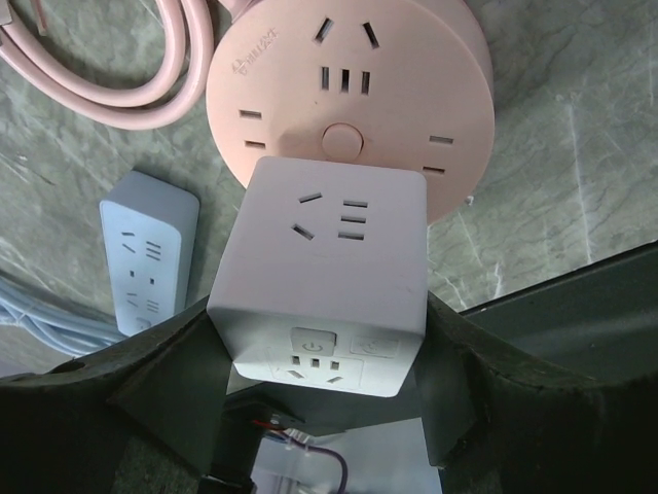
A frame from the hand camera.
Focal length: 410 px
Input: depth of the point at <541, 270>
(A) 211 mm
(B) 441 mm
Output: A
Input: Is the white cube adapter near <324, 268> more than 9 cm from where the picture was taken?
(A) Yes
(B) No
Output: A
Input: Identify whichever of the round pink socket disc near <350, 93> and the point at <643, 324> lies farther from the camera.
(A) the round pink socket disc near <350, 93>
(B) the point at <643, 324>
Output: B
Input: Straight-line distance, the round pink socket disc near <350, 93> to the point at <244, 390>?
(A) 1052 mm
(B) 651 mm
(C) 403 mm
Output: C
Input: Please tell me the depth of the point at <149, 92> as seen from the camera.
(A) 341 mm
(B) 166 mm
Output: B
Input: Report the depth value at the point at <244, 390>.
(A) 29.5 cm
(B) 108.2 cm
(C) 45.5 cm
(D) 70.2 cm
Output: C
